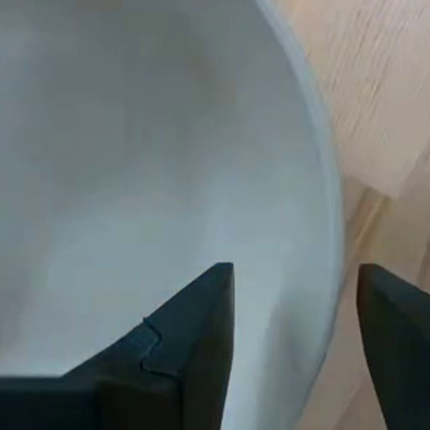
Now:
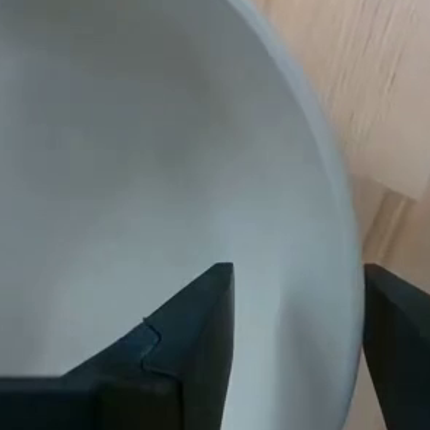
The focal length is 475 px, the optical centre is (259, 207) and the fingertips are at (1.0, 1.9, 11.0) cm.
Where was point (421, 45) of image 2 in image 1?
[406, 59]
